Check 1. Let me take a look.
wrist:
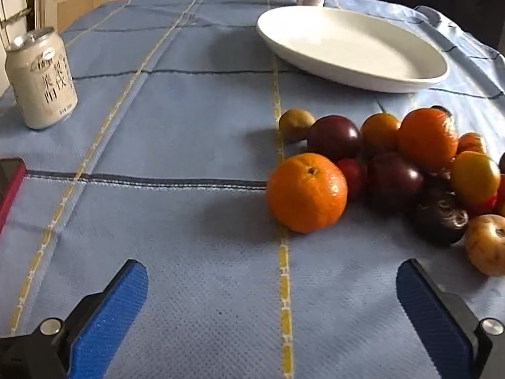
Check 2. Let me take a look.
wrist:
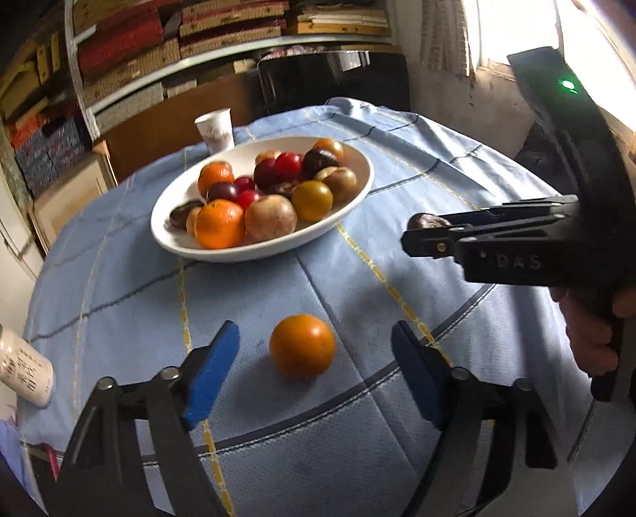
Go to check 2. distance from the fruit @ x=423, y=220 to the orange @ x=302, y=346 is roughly 123 mm
